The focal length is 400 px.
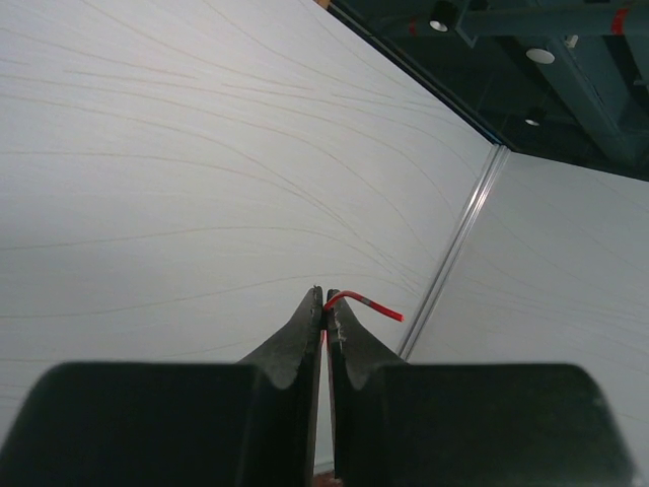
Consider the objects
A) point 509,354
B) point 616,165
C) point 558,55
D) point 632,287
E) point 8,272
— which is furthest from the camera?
point 616,165

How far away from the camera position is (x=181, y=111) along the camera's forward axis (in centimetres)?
52.0

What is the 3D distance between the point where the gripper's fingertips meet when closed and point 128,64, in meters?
0.457

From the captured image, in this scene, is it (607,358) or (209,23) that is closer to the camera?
(209,23)

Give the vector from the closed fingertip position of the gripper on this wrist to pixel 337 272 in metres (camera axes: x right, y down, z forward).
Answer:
(0.029, 0.036, 0.637)

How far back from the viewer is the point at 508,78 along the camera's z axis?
321.7cm

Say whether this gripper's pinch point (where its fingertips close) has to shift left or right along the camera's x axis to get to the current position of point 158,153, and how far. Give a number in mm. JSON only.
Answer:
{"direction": "left", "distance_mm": 216}

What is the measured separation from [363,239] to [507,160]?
401 millimetres

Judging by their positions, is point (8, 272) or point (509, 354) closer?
point (8, 272)

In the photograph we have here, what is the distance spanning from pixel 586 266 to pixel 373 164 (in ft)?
1.528

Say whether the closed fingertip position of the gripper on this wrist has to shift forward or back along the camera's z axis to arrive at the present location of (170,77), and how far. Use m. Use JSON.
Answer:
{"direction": "forward", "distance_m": 0.348}

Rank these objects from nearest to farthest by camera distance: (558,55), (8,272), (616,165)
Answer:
(8,272) → (558,55) → (616,165)

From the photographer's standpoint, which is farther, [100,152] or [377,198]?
[377,198]

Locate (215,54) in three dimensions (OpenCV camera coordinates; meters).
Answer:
(-0.144, -0.249, 0.515)

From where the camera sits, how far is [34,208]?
0.470 metres

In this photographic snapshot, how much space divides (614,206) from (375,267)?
0.470m

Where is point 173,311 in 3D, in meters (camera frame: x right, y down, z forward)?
(-0.238, 0.105, 0.619)

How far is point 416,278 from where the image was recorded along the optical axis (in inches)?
37.05

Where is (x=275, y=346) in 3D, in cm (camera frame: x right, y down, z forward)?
(-1.2, 2.3, 9.2)

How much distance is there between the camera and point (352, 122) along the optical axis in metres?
0.665

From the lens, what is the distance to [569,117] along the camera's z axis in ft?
10.701

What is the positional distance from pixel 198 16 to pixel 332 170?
30.2cm

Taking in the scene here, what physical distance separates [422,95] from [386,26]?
7.636 feet

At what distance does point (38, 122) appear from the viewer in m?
0.444

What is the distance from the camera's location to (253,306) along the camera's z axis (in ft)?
2.302

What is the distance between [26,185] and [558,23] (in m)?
2.394

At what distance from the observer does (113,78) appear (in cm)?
46.6
